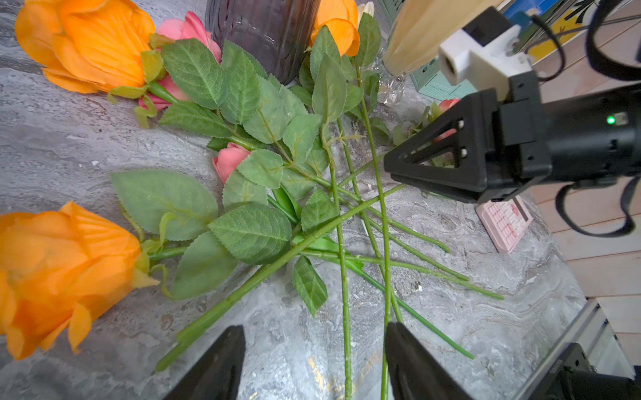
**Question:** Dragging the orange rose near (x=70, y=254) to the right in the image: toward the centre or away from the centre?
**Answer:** toward the centre

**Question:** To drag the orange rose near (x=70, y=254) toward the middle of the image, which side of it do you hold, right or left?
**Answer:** right

